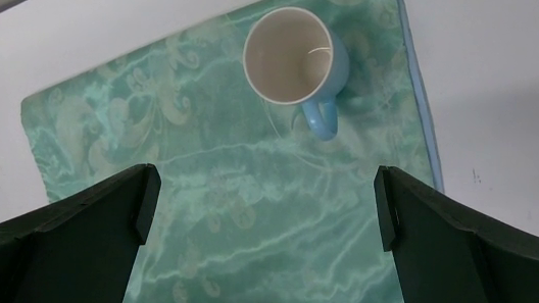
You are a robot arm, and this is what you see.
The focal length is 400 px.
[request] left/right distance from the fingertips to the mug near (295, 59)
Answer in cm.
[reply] 2.0 centimetres right
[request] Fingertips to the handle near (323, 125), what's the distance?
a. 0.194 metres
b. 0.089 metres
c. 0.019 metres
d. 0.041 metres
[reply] a.
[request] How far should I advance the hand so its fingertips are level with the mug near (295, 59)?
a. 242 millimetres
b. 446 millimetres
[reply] a.
